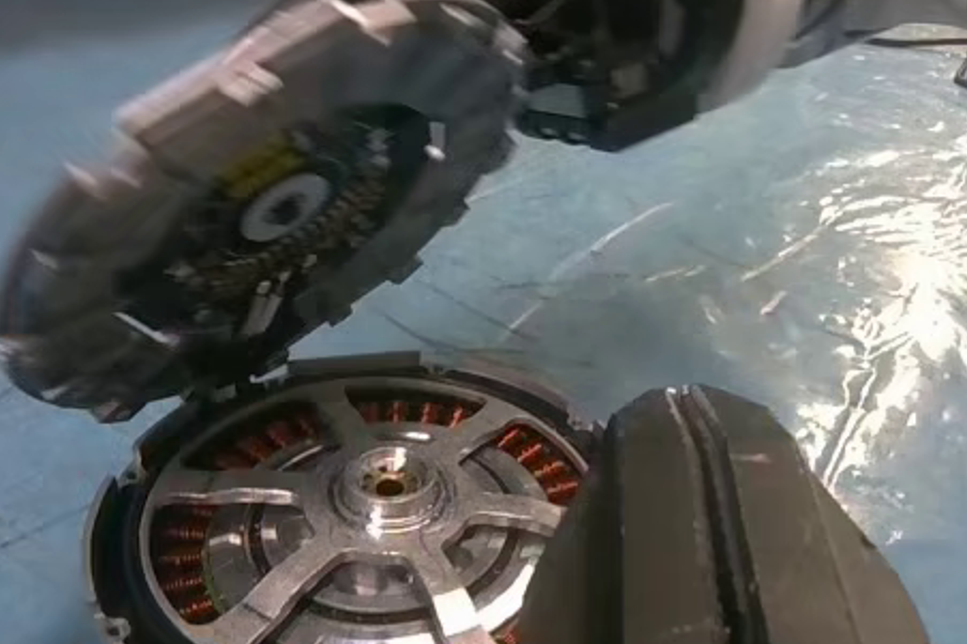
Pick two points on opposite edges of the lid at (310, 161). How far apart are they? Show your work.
True span ≈ 8.9 cm
Edges: (5, 366), (510, 28)
Apparent span = √((510 - 5)² + (366 - 28)²) = 608 px
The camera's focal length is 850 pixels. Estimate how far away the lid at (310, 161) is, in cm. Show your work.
Distance = focal length × true span / apparent span = 850 × 8.9 / 608 = 12.4 cm
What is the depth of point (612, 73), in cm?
17.2
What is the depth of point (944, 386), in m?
0.265
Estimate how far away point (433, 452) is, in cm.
15.7
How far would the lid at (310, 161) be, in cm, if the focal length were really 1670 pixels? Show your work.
Distance = focal length × true span / apparent span = 1670 × 8.9 / 608 = 24.4 cm
